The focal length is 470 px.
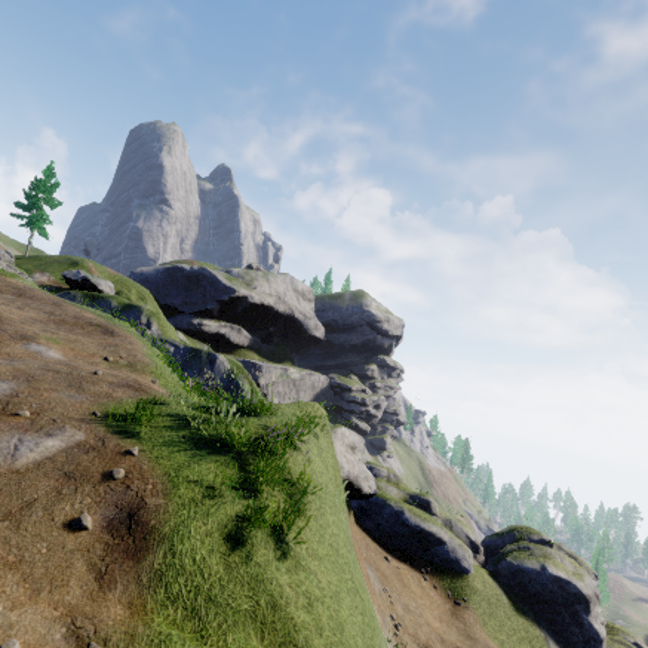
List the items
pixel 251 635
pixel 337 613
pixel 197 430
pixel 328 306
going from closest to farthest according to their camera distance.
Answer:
pixel 251 635
pixel 337 613
pixel 197 430
pixel 328 306

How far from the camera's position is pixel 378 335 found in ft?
249

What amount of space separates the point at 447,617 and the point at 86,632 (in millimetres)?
20759

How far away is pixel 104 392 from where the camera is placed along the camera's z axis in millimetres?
11308

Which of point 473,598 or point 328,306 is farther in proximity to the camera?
point 328,306

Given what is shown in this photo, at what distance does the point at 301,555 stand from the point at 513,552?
76.1 feet

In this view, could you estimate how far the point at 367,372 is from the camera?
76.2 metres

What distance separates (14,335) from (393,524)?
1967 centimetres

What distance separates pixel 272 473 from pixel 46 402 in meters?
4.98

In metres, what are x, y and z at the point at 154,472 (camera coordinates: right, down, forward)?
(-2.91, 2.54, 7.94)

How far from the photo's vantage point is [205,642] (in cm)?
616

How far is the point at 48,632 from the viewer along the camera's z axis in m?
5.06

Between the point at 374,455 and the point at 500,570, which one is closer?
the point at 500,570

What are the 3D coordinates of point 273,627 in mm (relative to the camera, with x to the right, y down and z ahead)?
(-765, 4442, 6974)

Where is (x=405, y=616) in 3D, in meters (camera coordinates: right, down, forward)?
(3.21, 11.88, 19.85)

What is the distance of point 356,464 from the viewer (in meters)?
18.3

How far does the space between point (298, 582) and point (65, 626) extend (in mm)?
3702

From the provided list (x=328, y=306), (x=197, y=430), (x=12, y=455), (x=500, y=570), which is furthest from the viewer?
(x=328, y=306)

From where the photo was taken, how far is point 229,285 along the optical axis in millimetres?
55688

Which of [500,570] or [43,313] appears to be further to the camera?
[500,570]

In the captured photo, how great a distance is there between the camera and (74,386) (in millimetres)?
11147

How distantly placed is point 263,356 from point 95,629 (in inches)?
2314

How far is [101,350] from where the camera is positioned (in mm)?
17029
